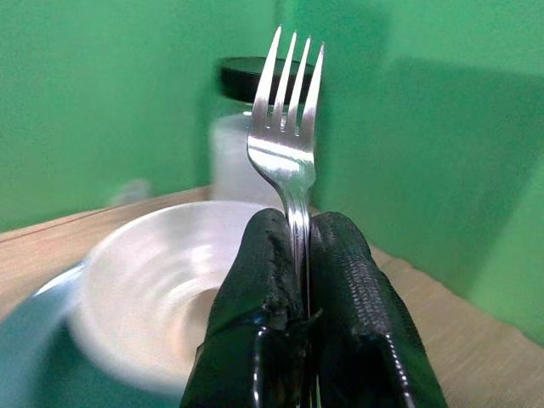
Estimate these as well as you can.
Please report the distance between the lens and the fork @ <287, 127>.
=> Approx. 12.1 centimetres.
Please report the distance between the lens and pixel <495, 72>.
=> Approx. 21.0 centimetres.
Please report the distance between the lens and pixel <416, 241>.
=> Approx. 28.2 centimetres.
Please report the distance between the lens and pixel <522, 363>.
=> Approx. 22.3 centimetres.
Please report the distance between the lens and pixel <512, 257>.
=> Approx. 22.5 centimetres.
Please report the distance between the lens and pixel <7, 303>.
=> Approx. 24.7 centimetres.
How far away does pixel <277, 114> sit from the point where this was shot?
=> Approx. 12.1 centimetres.
